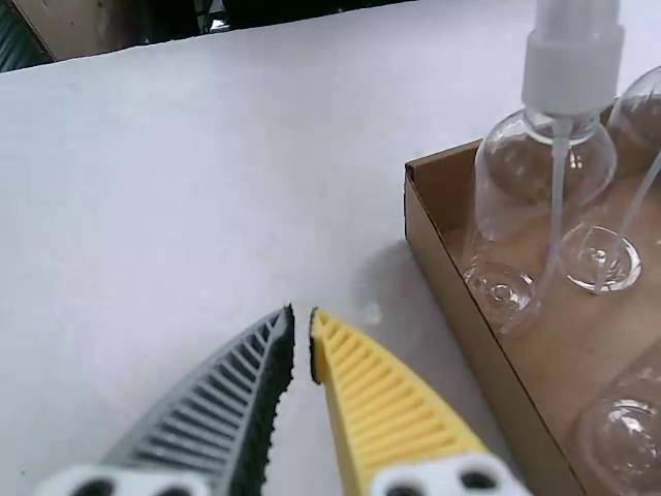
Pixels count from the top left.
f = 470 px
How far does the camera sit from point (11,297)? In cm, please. 25.0 cm
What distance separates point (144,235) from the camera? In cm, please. 26.6 cm
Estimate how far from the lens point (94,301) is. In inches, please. 9.5 in
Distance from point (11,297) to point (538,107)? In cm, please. 26.6 cm
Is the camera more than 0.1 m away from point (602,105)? yes
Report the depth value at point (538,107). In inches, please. 5.0 in
